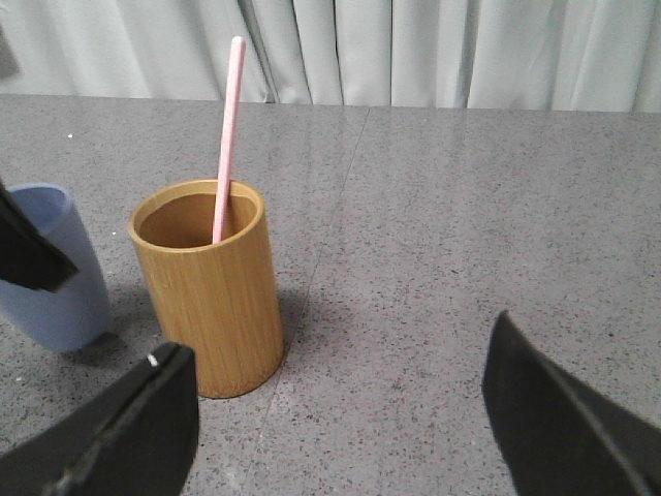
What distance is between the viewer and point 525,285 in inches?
17.01

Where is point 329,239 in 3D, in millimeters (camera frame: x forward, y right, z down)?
(498, 3, 3)

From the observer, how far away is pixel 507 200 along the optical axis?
1.756 feet

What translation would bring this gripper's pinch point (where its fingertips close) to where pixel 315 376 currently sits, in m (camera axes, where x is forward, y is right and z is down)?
(0.251, -0.011, 0.069)

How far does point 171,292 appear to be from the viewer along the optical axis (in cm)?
30.0

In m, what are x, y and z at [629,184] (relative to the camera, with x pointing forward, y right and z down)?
(0.549, 0.323, -0.055)

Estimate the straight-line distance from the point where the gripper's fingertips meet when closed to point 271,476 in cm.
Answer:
22.7

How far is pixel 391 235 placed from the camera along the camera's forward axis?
49.8 cm

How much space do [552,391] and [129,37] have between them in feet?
2.69

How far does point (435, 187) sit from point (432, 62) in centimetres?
23.7

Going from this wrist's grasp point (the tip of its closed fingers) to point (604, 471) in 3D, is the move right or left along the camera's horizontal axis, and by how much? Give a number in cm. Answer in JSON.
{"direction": "right", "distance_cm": 3.4}

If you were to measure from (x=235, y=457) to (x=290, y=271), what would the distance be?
0.18m

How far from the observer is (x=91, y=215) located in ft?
1.82

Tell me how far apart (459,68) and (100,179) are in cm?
48.8

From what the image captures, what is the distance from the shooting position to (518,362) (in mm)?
97

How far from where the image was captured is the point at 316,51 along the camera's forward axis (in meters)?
0.72

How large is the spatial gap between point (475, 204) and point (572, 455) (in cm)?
47.7

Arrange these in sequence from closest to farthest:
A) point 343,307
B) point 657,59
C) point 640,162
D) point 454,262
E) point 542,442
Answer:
point 542,442 < point 343,307 < point 454,262 < point 640,162 < point 657,59

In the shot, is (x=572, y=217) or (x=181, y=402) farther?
(x=572, y=217)

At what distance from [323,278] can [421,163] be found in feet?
0.76

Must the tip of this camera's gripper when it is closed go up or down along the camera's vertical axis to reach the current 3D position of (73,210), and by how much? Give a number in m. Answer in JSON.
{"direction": "up", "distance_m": 0.050}

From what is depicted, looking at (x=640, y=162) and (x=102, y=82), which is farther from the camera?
(x=102, y=82)

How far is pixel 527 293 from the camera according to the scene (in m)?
0.42

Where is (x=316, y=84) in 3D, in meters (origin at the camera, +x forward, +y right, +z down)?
(0.749, -0.016, -0.223)

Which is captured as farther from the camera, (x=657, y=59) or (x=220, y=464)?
(x=657, y=59)

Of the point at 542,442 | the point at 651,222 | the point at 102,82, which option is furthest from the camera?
the point at 102,82

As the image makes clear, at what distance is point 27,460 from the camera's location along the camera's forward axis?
0.07m
